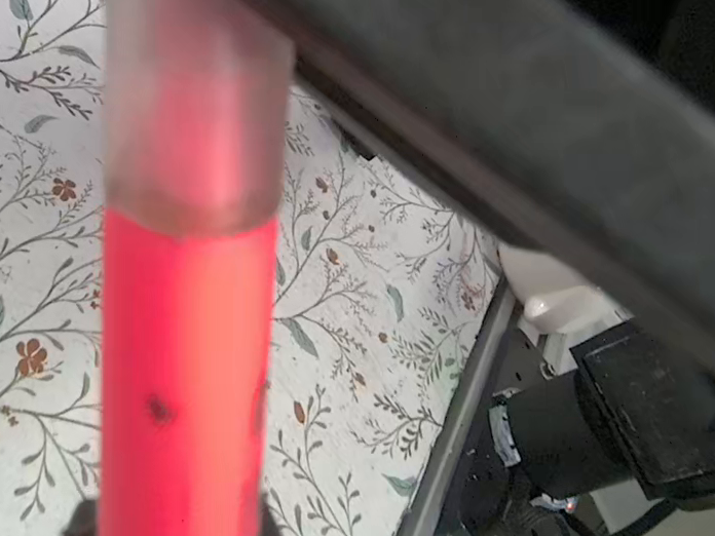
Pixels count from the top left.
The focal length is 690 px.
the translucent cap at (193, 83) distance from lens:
49 mm.
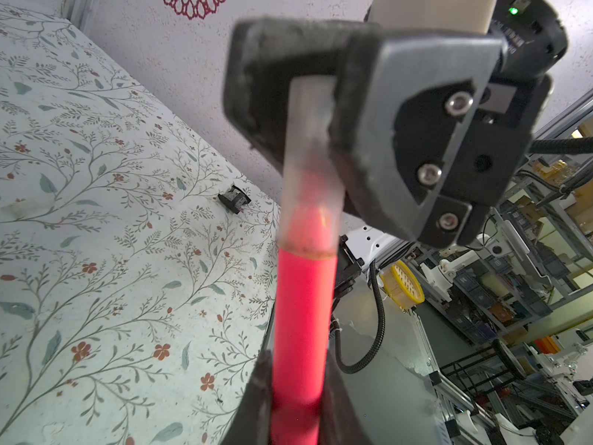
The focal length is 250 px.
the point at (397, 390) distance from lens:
555 mm.
